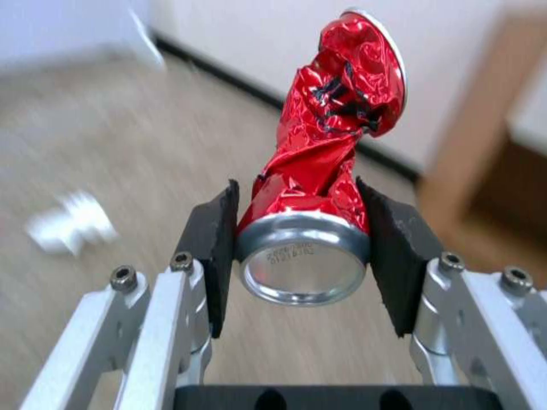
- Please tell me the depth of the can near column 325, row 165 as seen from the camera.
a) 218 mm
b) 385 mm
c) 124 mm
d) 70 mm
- c
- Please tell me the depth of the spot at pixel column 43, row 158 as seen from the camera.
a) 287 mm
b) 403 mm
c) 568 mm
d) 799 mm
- c
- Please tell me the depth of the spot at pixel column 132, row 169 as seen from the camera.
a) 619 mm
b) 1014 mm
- a
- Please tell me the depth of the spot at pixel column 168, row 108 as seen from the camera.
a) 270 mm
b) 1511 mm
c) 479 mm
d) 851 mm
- d
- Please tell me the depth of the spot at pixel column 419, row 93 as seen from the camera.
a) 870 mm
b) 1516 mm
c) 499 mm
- a
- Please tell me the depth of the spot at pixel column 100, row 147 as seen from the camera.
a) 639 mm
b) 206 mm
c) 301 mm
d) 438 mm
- a
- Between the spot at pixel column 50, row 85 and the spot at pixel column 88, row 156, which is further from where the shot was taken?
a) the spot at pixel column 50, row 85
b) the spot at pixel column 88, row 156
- a
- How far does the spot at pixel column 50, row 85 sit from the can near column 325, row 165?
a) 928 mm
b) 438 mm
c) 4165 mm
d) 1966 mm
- a
